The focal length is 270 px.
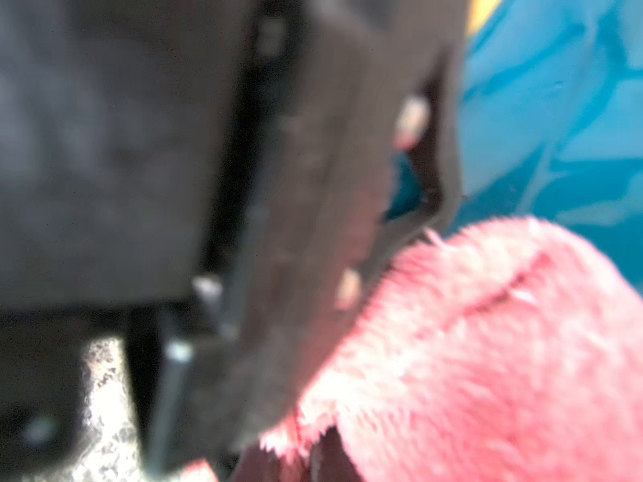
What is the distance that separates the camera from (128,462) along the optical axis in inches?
4.49

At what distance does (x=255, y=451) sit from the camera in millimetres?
65

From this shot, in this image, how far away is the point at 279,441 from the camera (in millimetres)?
67

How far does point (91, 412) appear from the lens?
0.12 meters

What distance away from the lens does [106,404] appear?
0.12 meters

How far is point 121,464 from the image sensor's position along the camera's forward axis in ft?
0.37

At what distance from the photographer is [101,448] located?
117 millimetres

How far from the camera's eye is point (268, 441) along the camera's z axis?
0.07 metres

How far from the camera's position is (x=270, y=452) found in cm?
6.6
